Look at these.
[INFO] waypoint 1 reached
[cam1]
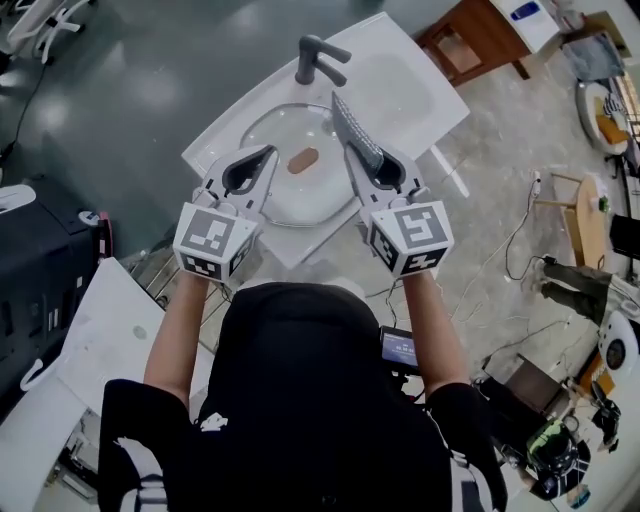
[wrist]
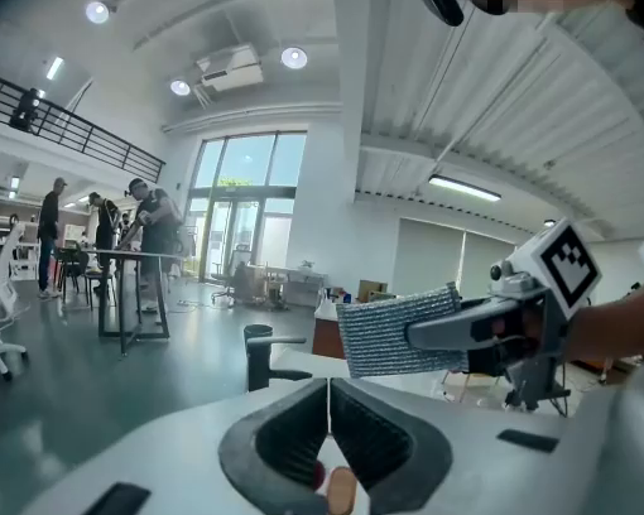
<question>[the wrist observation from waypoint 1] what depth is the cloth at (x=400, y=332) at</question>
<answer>Its depth is about 0.17 m.</answer>
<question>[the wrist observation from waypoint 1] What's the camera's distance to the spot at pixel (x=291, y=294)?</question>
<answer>About 4.07 m.</answer>
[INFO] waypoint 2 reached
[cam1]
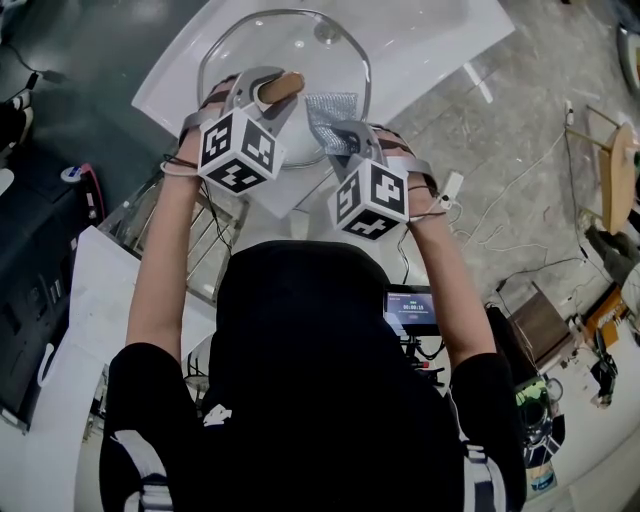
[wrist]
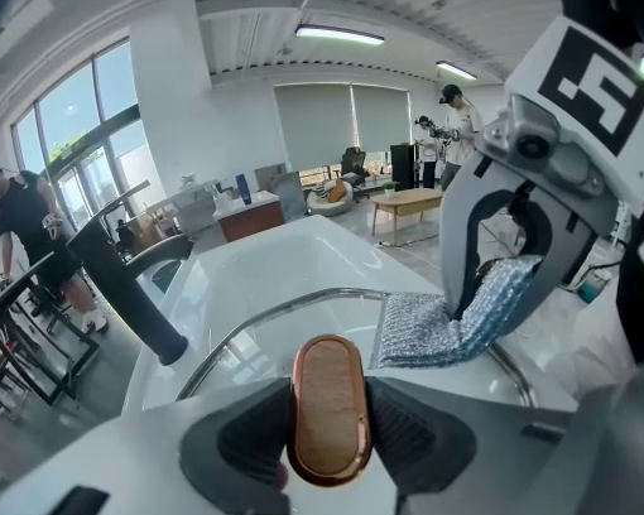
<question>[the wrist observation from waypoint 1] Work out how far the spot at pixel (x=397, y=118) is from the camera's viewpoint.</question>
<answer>It's 2.00 m away.</answer>
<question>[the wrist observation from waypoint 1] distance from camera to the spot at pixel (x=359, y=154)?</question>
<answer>Maybe 2.65 m.</answer>
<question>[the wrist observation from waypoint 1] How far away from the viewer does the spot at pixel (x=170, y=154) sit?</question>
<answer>About 4.85 m from the camera.</answer>
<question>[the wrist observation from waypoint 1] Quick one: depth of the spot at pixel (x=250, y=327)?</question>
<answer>I'd estimate 1.38 m.</answer>
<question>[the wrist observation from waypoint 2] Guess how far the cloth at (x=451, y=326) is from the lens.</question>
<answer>It's about 0.10 m away.</answer>
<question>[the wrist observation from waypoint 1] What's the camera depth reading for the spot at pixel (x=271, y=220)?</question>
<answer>Close to 4.61 m.</answer>
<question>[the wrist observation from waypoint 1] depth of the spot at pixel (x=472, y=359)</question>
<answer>Roughly 0.13 m from the viewpoint.</answer>
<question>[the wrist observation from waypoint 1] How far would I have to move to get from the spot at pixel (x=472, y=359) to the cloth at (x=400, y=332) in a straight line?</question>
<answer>Close to 0.08 m.</answer>
